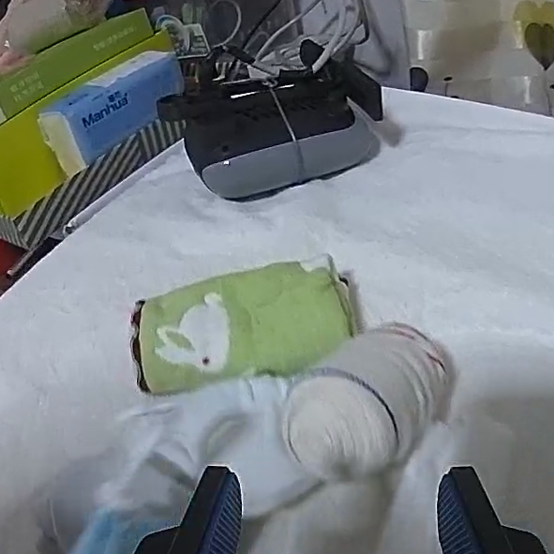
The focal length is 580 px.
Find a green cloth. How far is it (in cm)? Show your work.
Pixel: (277, 317)
Endpoints: (134, 349), (349, 306)
Size in pixels = √((349 - 134)² + (349 - 306)²) = 219 px
Physical size ≈ 10.8 cm
Depth = focal length × physical size / size in pixels = 580 × 10.8 / 219 = 28.6 cm
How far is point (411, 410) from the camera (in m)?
0.21
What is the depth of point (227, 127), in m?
0.39
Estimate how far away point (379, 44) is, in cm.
68.9
